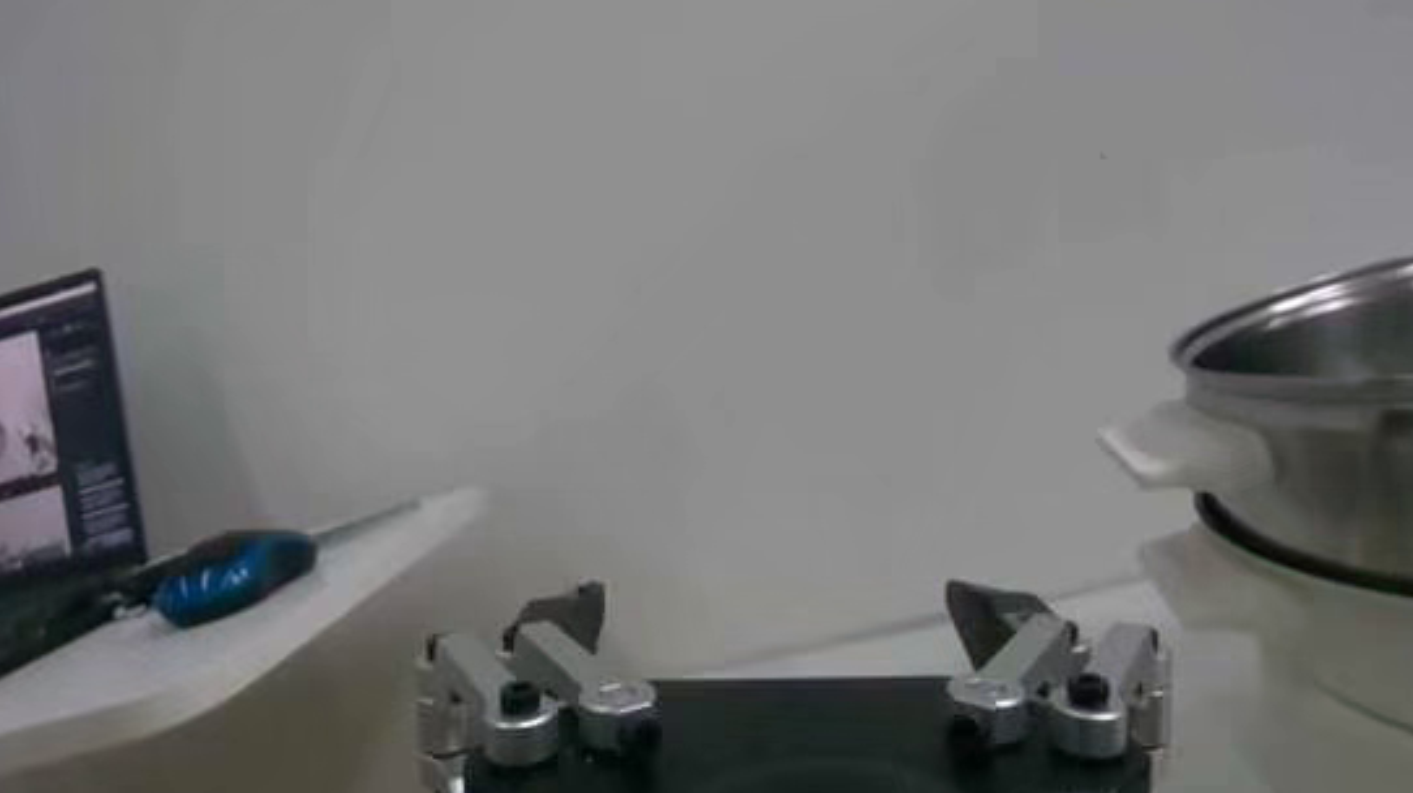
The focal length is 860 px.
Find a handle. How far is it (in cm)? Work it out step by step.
Location: (1179, 449)
Endpoints: (1101, 442), (1265, 450)
Size in the image = √((1265 − 1101)² + (450 − 442)²) = 164 px
Real size ≈ 6.9 cm
Depth = focal length × real size / size in the image = 860 × 6.9 / 164 = 36.2 cm
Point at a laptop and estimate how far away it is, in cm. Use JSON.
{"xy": [14, 504], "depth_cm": 71.3}
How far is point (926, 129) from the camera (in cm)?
64.7
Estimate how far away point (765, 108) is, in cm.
66.4
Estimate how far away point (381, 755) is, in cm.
79.3
